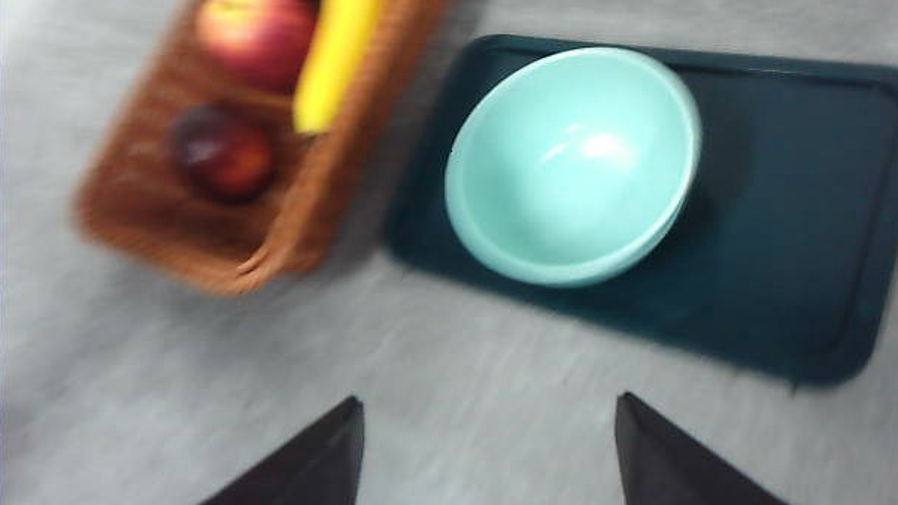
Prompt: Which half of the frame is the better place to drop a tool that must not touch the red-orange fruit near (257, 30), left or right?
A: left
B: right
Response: B

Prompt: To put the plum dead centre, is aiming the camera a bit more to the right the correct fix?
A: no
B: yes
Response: A

